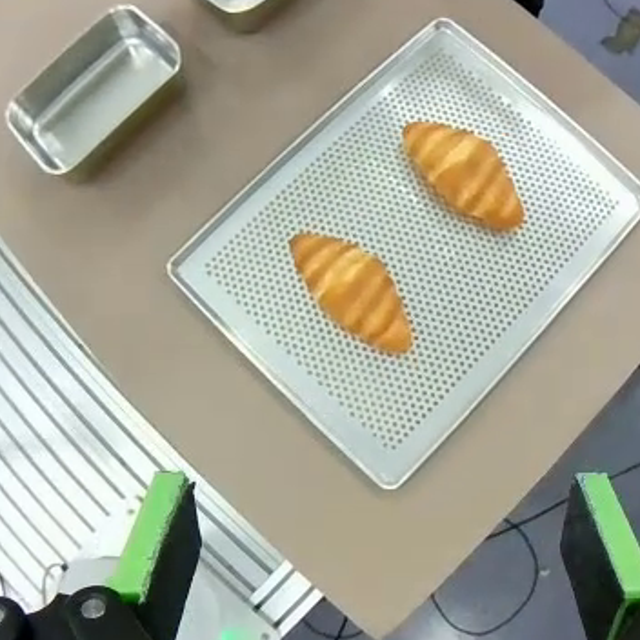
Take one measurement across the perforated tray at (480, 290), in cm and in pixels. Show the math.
Physical size ≈ 30.8 cm
Edge pixels: (306, 132), (523, 349)
Size in pixels = sqrt((523 - 306)^2 + (349 - 132)^2) = 307 px
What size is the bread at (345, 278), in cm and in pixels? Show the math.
Physical size ≈ 14.5 cm
Edge pixels: (301, 234), (411, 345)
Size in pixels = sqrt((411 - 301)^2 + (345 - 234)^2) = 156 px
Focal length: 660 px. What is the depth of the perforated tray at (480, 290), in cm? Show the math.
Depth = focal length * physical size / size in pixels = 660 * 30.8 / 307 = 66.2 cm
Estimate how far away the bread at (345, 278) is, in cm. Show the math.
Depth = focal length * physical size / size in pixels = 660 * 14.5 / 156 = 61.3 cm
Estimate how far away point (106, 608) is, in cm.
8.8
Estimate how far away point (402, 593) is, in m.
0.58
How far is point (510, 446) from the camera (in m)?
0.61
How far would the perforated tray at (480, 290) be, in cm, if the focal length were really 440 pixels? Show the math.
Depth = focal length * physical size / size in pixels = 440 * 30.8 / 307 = 44.1 cm
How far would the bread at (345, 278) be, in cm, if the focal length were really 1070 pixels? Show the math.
Depth = focal length * physical size / size in pixels = 1070 * 14.5 / 156 = 99.5 cm
